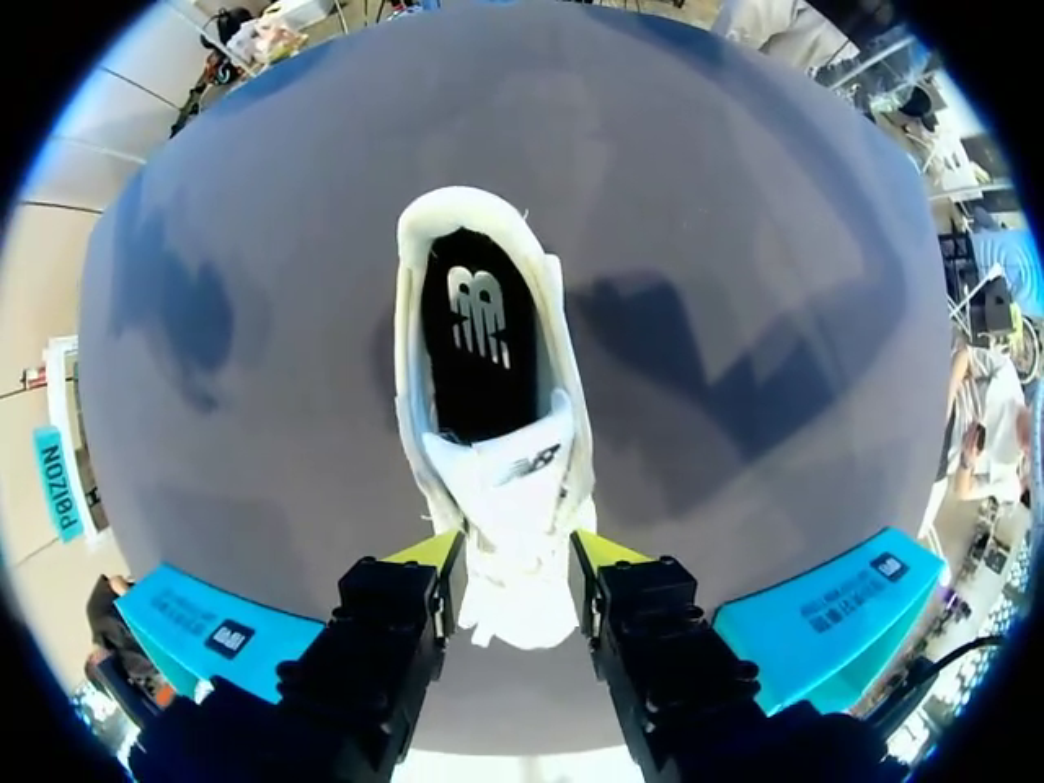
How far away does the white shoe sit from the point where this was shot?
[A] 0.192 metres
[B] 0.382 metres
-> [A]
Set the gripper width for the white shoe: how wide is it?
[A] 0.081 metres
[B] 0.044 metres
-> [A]
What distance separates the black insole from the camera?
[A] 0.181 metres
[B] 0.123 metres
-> [A]
